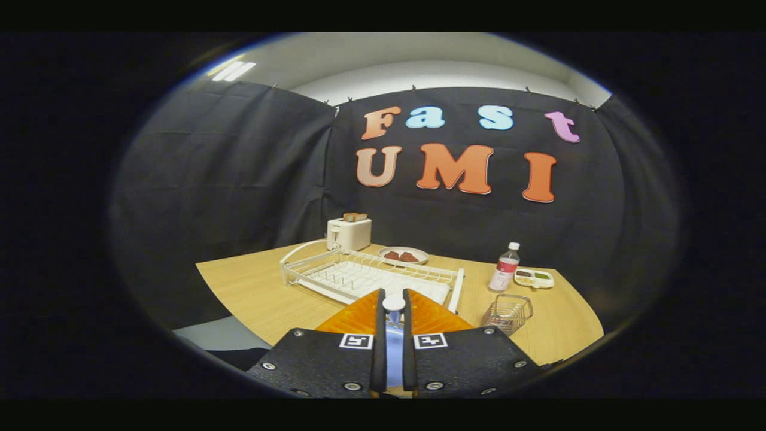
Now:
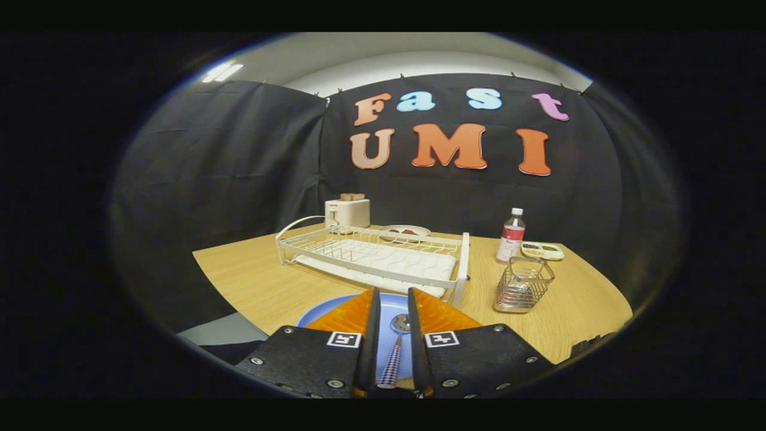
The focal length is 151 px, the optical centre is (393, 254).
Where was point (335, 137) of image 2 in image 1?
[341, 151]
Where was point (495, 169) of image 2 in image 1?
[499, 194]
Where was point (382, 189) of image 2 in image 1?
[385, 209]
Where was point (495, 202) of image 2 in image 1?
[495, 227]
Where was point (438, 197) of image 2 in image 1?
[440, 221]
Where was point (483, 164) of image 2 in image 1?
[487, 189]
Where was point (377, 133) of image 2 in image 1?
[384, 149]
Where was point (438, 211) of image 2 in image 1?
[439, 234]
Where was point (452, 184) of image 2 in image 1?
[454, 208]
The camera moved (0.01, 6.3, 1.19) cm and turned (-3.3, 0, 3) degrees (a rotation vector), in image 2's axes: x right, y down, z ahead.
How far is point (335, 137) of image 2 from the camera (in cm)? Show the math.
Match in image 1: (341, 151)
Lens distortion: too large to triangulate
Depth by eye ≈ 82.8 cm
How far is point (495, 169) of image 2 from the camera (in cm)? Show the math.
Match in image 1: (499, 194)
Lens distortion: too large to triangulate
Depth by eye ≈ 54.9 cm
